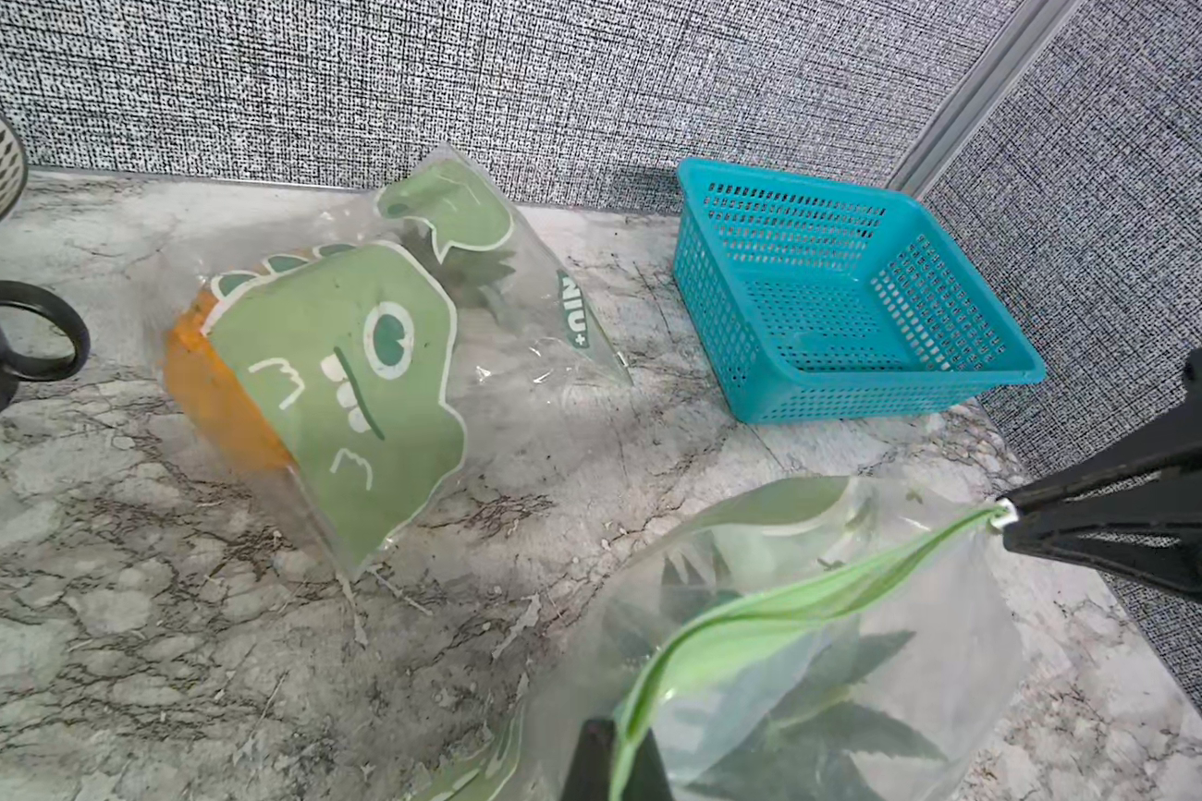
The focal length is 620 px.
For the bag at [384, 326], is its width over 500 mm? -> no
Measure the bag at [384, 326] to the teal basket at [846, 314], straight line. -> ~541 mm
